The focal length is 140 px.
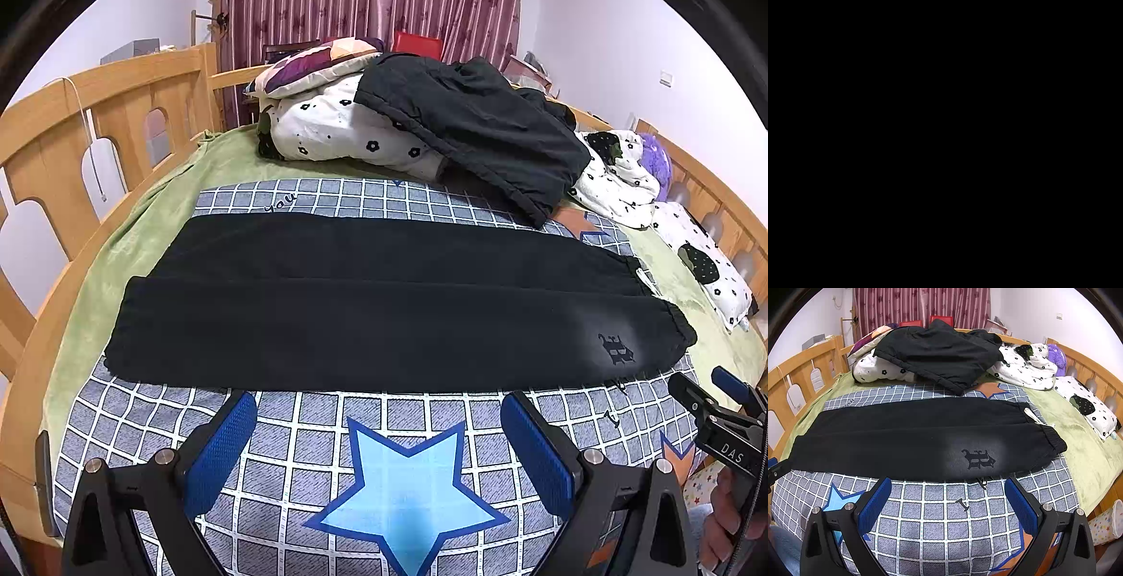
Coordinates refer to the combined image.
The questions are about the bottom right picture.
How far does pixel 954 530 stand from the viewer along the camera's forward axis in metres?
0.200

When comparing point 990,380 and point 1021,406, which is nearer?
point 1021,406

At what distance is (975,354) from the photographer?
1.535ft

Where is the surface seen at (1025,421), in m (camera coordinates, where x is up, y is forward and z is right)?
(0.060, 0.396, 0.255)

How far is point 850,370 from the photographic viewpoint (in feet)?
2.853

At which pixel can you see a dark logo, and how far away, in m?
(977,460), 0.286 m

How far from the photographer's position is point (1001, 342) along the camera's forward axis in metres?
0.681

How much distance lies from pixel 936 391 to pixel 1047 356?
1.082 m

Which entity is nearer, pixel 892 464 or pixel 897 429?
pixel 892 464

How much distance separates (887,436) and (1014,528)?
363 mm

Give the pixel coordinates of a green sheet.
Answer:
(1078, 432)

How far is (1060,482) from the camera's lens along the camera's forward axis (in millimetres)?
248

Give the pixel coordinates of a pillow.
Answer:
(1087, 405)

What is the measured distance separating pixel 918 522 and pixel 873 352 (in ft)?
2.206

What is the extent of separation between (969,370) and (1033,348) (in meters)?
0.772

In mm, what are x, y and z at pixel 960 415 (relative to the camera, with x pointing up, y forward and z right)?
(70, 409, 37)

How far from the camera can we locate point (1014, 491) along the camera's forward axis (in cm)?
8.9

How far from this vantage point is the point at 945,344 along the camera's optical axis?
465mm

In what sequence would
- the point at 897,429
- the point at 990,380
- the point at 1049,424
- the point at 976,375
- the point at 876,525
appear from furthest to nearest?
1. the point at 990,380
2. the point at 976,375
3. the point at 1049,424
4. the point at 897,429
5. the point at 876,525

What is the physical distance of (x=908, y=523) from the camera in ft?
0.676
